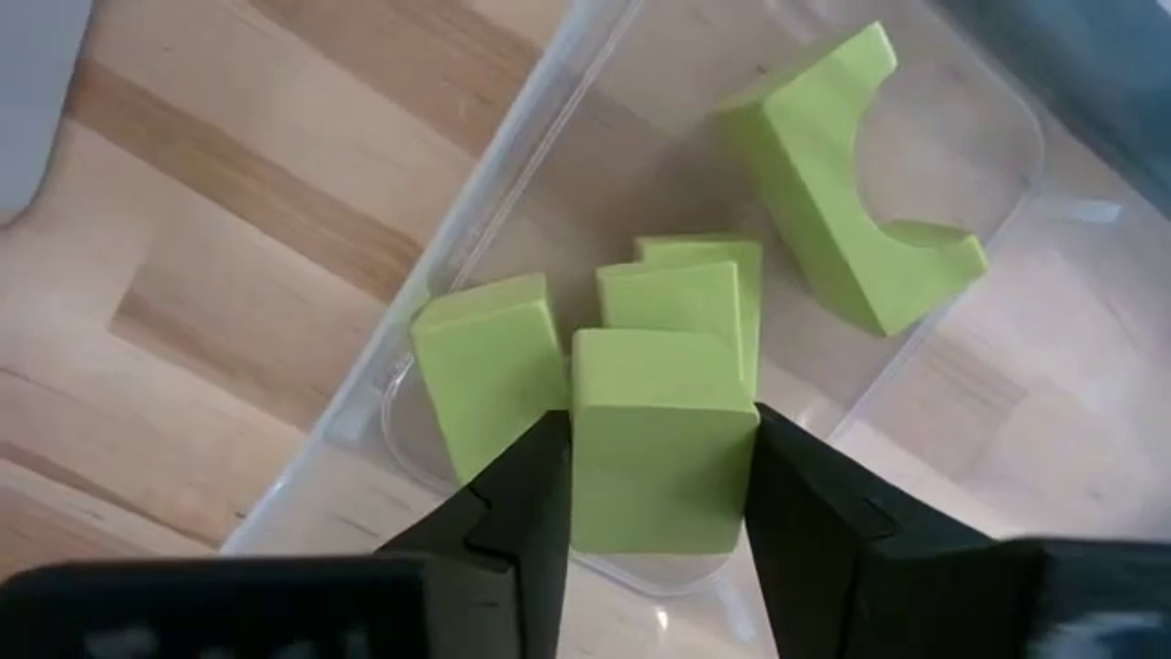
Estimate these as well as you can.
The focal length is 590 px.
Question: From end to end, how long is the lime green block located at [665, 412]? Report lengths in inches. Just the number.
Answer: 1.6

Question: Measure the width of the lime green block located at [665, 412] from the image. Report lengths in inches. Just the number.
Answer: 1.1

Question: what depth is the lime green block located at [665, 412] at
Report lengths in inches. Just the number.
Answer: 3.6

